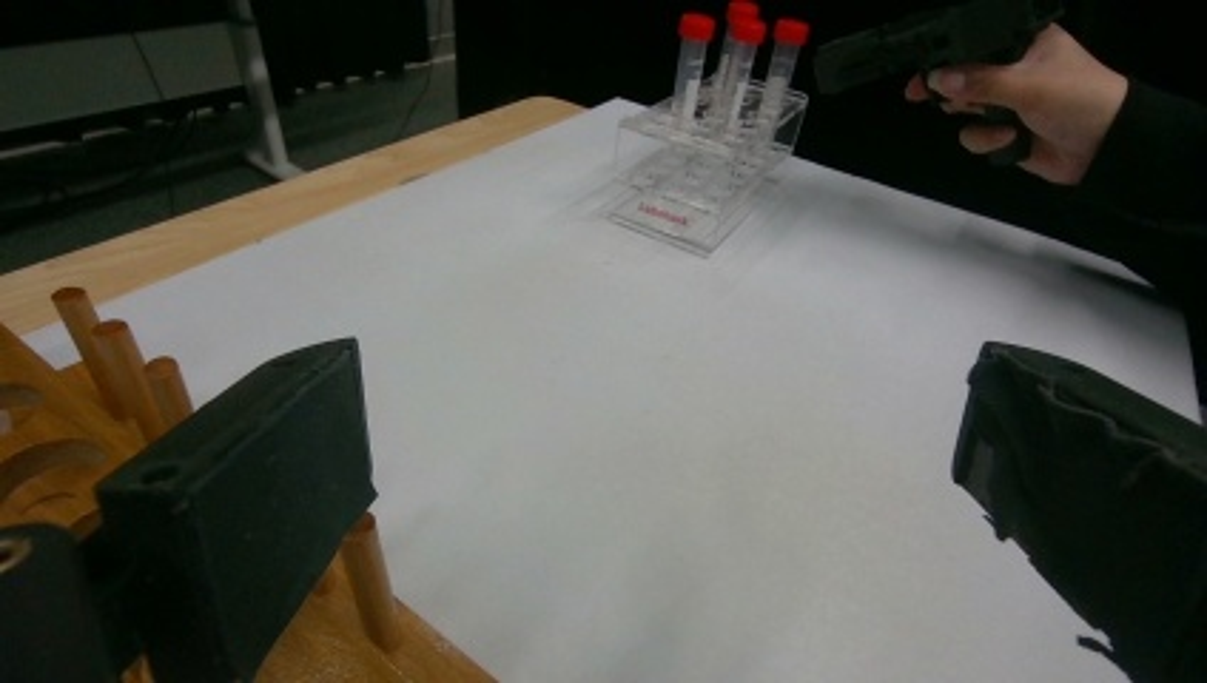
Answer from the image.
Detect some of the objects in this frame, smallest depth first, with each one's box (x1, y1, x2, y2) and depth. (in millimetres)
1. red-capped test tube: [672, 11, 715, 125], 396 mm
2. red-capped test tube: [720, 20, 766, 131], 409 mm
3. red-capped test tube: [757, 17, 811, 134], 416 mm
4. clear acrylic tube rack: [606, 80, 808, 256], 426 mm

